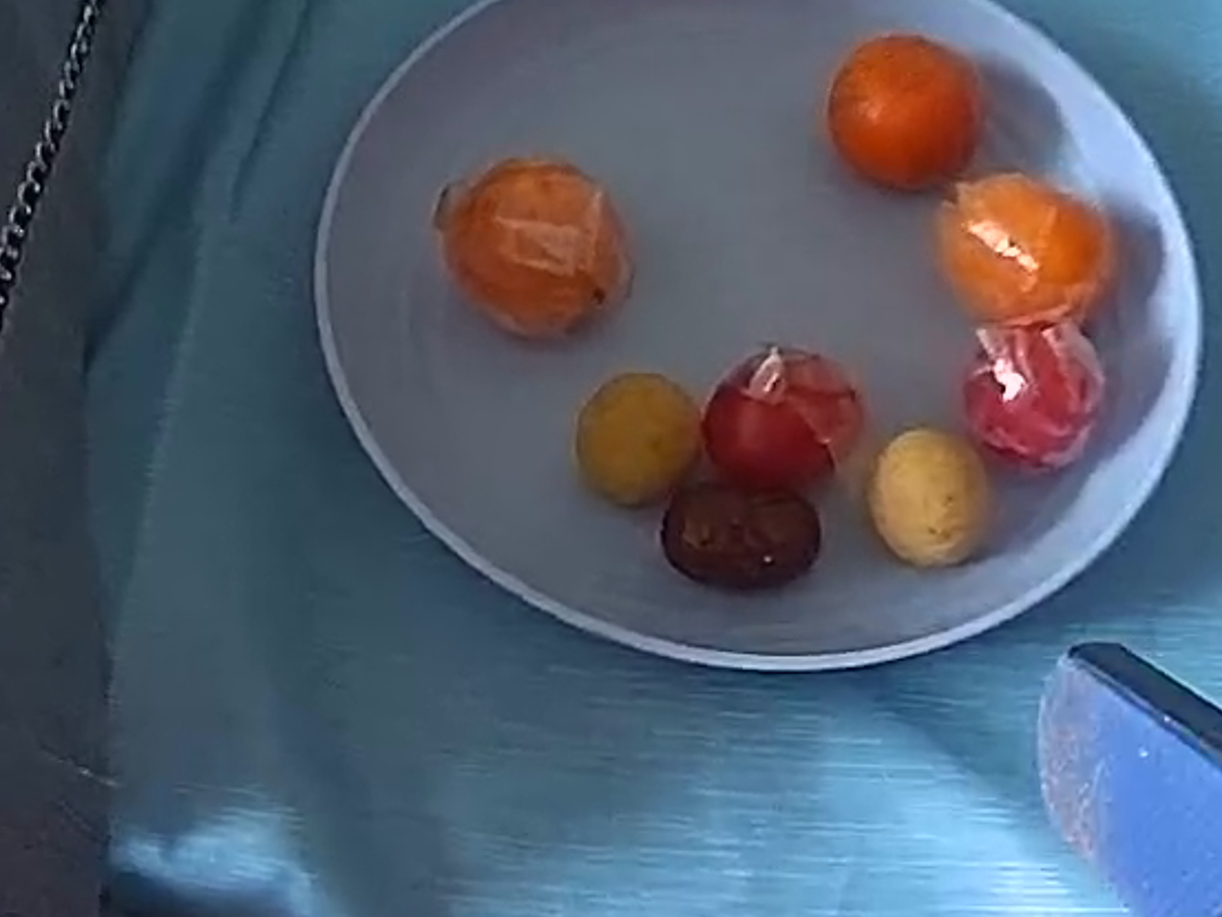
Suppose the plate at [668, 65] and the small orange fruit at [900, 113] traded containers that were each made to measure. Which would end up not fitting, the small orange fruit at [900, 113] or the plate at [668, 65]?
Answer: the plate
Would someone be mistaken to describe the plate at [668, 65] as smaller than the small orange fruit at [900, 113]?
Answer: yes
